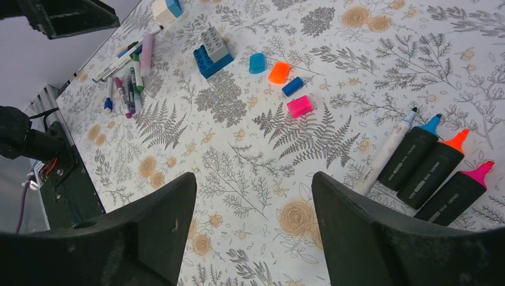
So is the pink highlighter located at 465,187 left of the fingers, or right of them? Answer: right
Still short of the pink highlighter located at 465,187 after the jaws advance 7.6 centimetres straight ahead? Answer: no
Measure how far the white pen located at 368,177 is from the gripper's fingertips. Measure in cm. Just the number. Answer: 18.9
Estimate how far from the lens the pink cap located at 299,106 is. Measure in cm. Just the number. Answer: 36.1
Which direction and how far sideways to align the fingertips with the pink cap located at 299,106 in cm? Answer: right: 6.3
